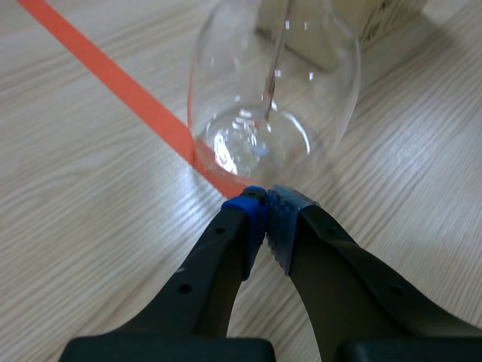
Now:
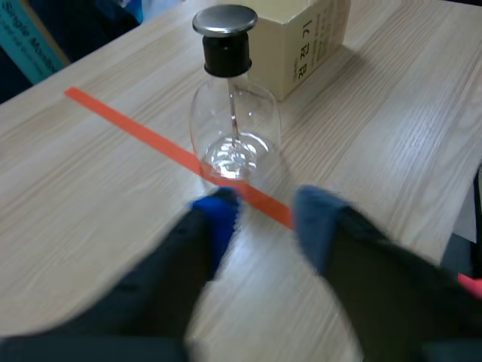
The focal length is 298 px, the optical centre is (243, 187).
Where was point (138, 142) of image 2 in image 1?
[99, 86]
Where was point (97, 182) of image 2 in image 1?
[14, 140]
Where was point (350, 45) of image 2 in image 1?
[432, 15]
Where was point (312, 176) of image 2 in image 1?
[371, 203]
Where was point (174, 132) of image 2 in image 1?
[161, 82]
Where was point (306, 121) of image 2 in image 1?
[366, 110]
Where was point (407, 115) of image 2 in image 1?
out of view
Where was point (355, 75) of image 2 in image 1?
[440, 58]
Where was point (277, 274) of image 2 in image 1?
out of view
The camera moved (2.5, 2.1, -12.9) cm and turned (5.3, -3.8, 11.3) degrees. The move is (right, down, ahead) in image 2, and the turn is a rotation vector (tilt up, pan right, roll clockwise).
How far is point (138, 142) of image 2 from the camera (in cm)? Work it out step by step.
Match in image 1: (99, 86)
Lens distortion: small
Corrected for the turn = (99, 86) rotated by (-5.3, 3.8, -11.3) degrees = (112, 145)
Parallax in x = 112 - 138 = -26 px
Pixels from centre = 112 - 243 = -131 px
Depth = (focal length · move right - pixels from centre · move ahead) / parallax = (298 · 2.5 - (-131) · (-12.9)) / (-26) = (745 - 1689.9) / (-26) = -944.9 / (-26) = 36.3 cm
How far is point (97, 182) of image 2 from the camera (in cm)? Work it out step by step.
Match in image 1: (14, 140)
Lens distortion: small
Corrected for the turn = (14, 140) rotated by (-5.3, 3.8, -11.3) degrees = (43, 211)
Parallax in x = 43 - 97 = -54 px
Pixels from centre = 43 - 243 = -200 px
Depth = (focal length · move right - pixels from centre · move ahead) / parallax = (298 · 2.5 - (-200) · (-12.9)) / (-54) = (745 - 2580) / (-54) = -1835 / (-54) = 34.0 cm
